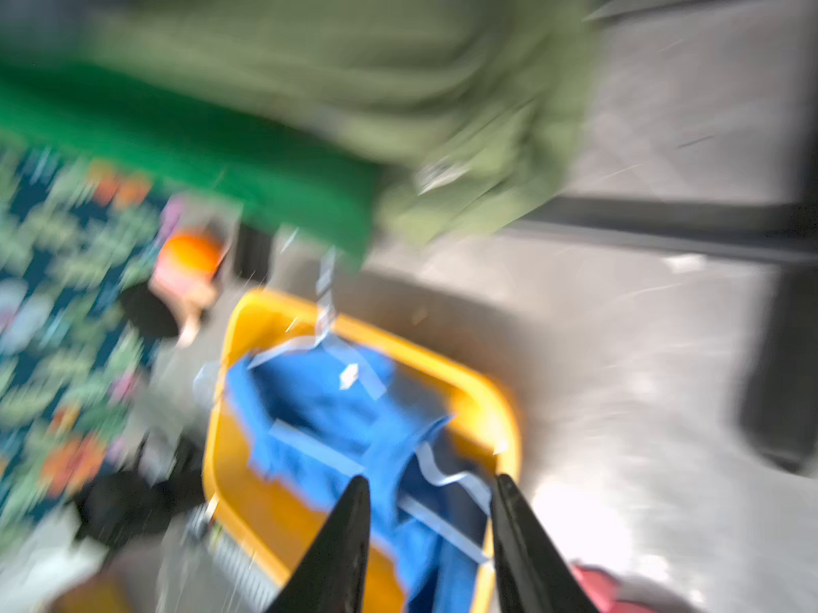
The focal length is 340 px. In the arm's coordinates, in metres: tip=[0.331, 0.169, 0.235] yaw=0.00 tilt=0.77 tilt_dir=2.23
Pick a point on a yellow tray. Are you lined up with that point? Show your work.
Yellow tray: at (266, 518)
Where the gripper would land if lowered vertically: (556, 396)
Offset right in the image ≈ -0.310 m
Offset up in the image ≈ -0.148 m
Image right, in the arm's axes = (cos(yaw), sin(yaw)) = (cos(0.00), sin(0.00)) = (1.000, 0.000)
Image up, in the arm's axes = (-sin(yaw), cos(yaw)) = (0.000, 1.000)
Move = offset right × image right + offset up × image up = -0.310 × (1.000, 0.000) + (-0.148) × (0.000, 1.000) = (-0.310, -0.148) m
Goal = tip + move = (0.331, 0.169) + (-0.310, -0.148) = (0.021, 0.021) m
Distance to move = √((-0.310)² + (-0.148)²) = 0.344 m
Lined up (within 0.02 m)? 0.344 ≥ 0.02, so no
